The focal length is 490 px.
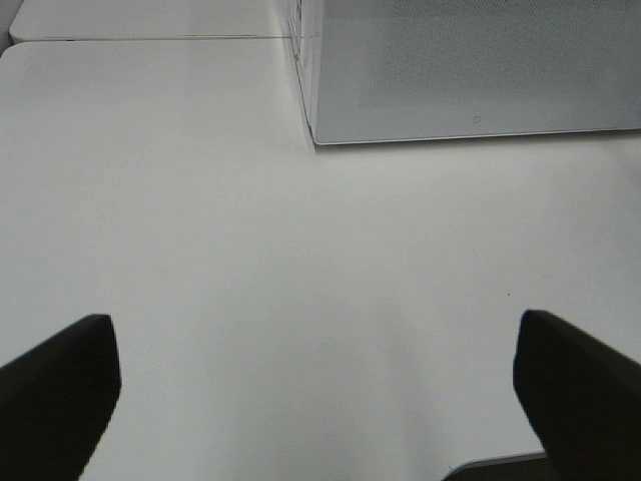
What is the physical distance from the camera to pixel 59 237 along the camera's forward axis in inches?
17.02

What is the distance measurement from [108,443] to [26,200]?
9.79 inches

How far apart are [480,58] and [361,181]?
0.157 meters

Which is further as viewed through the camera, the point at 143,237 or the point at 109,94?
the point at 109,94

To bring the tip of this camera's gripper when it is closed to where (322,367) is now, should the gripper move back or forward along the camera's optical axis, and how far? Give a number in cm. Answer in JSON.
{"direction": "forward", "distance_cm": 24.5}

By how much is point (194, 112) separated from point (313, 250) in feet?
0.759

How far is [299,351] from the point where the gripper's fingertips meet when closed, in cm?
26.2

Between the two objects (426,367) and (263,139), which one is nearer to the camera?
(426,367)

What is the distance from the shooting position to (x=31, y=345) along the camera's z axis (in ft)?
1.198

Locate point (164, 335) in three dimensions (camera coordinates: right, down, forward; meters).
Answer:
(-0.117, 0.088, 0.376)

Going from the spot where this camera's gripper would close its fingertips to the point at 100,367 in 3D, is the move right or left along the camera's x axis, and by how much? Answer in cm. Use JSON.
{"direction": "left", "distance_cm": 4.8}

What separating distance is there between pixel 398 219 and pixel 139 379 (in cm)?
25.6

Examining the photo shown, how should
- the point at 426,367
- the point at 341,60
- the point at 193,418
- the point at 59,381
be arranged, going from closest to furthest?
the point at 59,381 → the point at 193,418 → the point at 426,367 → the point at 341,60

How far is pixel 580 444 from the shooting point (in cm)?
9.7

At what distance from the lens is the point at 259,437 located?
0.331 meters

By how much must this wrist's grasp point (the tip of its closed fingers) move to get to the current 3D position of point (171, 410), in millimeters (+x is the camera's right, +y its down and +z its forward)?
(-100, 99, 219)

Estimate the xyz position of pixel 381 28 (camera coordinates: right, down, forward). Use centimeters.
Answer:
(5.3, -16.1, 42.0)

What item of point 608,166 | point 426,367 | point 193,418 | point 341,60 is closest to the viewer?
point 193,418

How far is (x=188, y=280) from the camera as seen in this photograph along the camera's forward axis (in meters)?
0.410

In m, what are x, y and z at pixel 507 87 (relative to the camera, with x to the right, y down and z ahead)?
(0.184, -0.128, 0.486)

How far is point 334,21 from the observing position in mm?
411

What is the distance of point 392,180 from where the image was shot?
1.636 ft

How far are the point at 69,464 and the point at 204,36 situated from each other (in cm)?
64.1

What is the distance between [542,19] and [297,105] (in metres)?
0.262

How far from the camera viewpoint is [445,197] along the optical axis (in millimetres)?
487

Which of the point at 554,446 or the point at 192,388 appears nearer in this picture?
the point at 554,446

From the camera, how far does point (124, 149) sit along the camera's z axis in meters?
0.511
